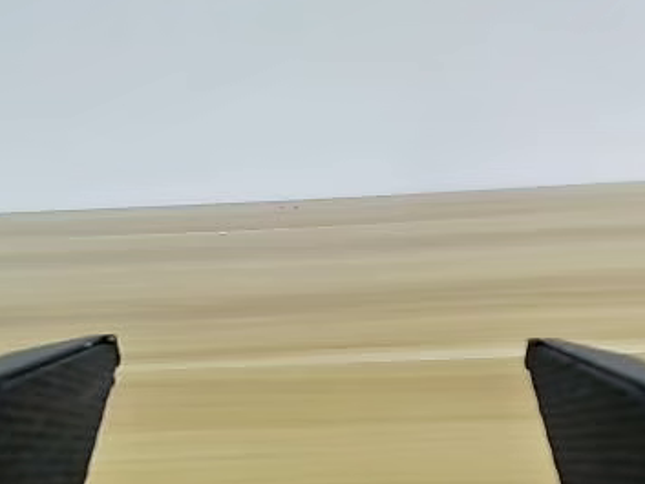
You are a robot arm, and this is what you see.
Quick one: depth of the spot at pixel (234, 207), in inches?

~22.7 inches

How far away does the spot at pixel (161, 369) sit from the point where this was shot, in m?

~0.268 metres

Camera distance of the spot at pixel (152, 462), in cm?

~19.9 centimetres

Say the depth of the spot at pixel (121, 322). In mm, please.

~323 millimetres

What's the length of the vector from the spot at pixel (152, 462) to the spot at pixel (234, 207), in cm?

~39.6 centimetres

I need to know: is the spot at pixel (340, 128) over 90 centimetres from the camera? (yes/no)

no

